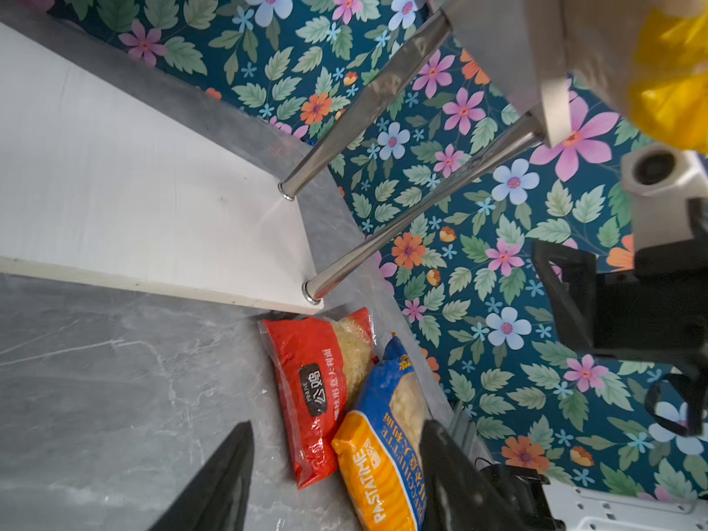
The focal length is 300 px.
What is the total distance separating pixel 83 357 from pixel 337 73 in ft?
2.25

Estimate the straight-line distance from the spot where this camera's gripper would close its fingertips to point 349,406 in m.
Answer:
0.29

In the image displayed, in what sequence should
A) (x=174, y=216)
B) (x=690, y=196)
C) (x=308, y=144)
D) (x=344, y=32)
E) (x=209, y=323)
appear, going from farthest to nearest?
(x=308, y=144), (x=344, y=32), (x=209, y=323), (x=174, y=216), (x=690, y=196)

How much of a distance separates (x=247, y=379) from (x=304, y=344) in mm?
69

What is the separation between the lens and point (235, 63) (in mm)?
539

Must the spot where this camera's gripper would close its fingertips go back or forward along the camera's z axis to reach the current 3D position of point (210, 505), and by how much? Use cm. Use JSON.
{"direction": "back", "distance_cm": 3.0}

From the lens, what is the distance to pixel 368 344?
1.504 ft

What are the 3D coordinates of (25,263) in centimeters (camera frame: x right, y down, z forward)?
(-19.5, -0.1, 16.6)

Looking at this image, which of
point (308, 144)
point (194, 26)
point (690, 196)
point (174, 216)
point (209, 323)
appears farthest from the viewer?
point (308, 144)

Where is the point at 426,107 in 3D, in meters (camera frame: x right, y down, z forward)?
(0.174, -0.360, 0.735)

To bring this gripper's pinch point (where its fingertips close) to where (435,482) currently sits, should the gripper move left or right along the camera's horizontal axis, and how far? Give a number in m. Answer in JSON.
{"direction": "right", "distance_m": 0.029}

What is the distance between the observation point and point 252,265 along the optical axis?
309mm

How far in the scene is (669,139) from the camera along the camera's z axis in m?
0.16

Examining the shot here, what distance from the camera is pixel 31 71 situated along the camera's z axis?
0.731 feet

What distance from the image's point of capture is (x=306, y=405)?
0.31 metres

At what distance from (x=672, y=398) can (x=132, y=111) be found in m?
0.89

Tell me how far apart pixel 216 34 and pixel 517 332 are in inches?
30.89

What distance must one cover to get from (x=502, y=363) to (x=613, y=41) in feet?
2.16

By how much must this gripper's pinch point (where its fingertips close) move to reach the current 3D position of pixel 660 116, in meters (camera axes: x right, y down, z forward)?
(0.150, -0.118, 0.055)

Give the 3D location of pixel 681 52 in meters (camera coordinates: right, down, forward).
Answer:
(0.118, -0.072, 0.114)

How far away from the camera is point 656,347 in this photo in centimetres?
18.7

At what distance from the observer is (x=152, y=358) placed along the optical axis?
0.25 meters

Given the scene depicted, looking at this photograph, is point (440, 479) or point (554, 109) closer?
point (440, 479)

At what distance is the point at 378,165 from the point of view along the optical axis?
2.642 feet

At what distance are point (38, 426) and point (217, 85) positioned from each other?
563mm

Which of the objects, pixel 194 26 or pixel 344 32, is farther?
pixel 344 32

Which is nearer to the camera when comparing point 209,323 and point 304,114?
point 209,323
